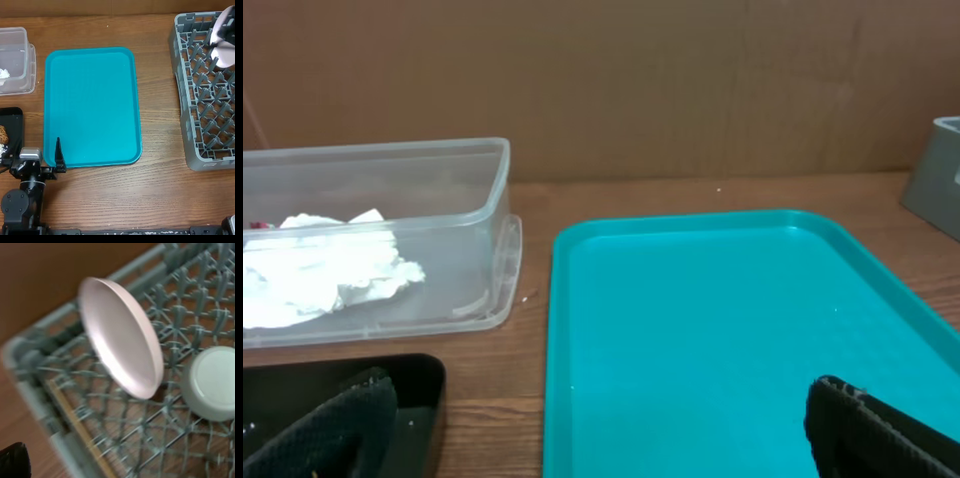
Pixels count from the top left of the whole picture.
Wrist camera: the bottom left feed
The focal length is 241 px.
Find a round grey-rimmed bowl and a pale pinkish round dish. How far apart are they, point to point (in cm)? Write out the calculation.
Round grey-rimmed bowl: at (222, 383), depth ≈ 34.2 cm
Pale pinkish round dish: at (122, 336), depth ≈ 35.2 cm
Gap in the image plane ≈ 15.9 cm
Depth gap = 35.2 - 34.2 = 1.0 cm
Straight-line distance = √(gap in the image plane² + depth gap²) = √(15.9² + 1.0²) = 15.9 cm
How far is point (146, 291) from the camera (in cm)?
47.4
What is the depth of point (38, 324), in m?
0.387
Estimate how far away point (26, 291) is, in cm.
42.8
